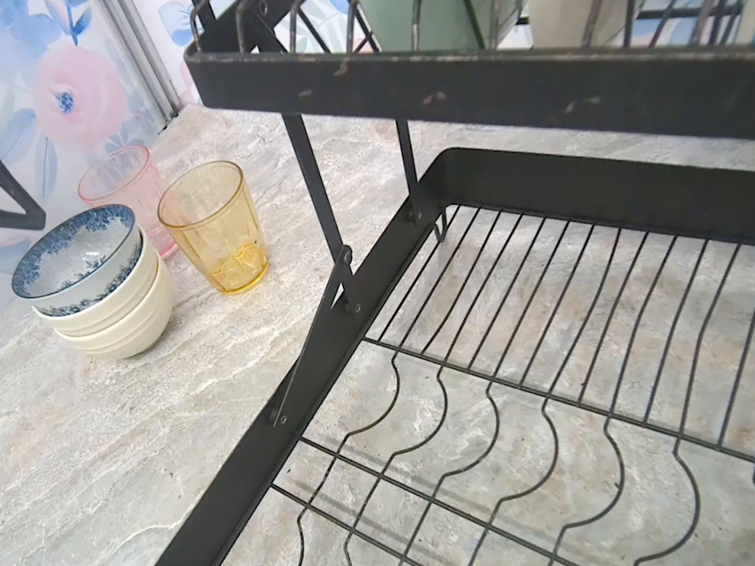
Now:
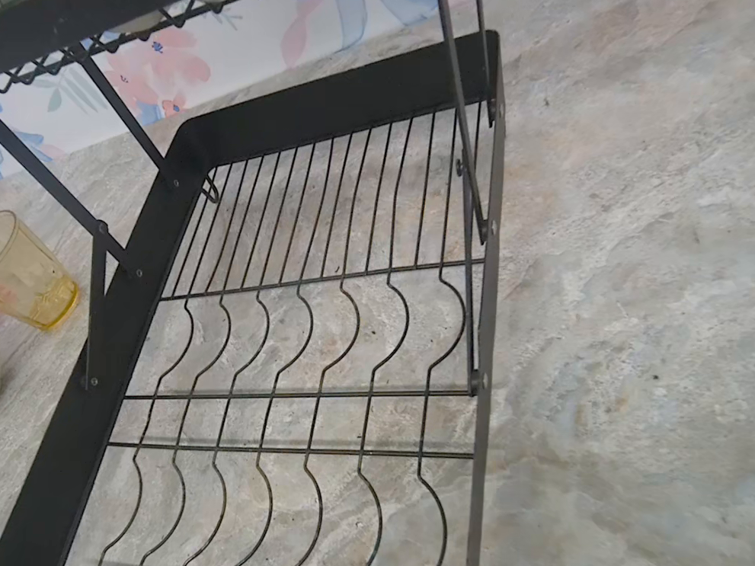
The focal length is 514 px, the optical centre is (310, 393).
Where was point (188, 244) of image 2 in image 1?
[407, 279]
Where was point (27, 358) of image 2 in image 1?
[195, 314]
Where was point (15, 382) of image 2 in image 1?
[178, 335]
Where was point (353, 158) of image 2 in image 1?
[639, 256]
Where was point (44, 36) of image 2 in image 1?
[522, 103]
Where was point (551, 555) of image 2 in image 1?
out of view
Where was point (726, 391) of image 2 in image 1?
out of view
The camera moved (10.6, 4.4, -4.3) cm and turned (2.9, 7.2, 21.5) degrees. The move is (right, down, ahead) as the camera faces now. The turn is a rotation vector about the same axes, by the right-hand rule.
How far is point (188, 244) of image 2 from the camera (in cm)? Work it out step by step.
Same point in image 1: (407, 279)
Lens distortion: small, but non-square pixels can throw off triangulation
Depth: about 47.2 cm
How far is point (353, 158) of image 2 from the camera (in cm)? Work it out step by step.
Same point in image 1: (639, 256)
Lens distortion: small, but non-square pixels can throw off triangulation
Depth: about 44.1 cm
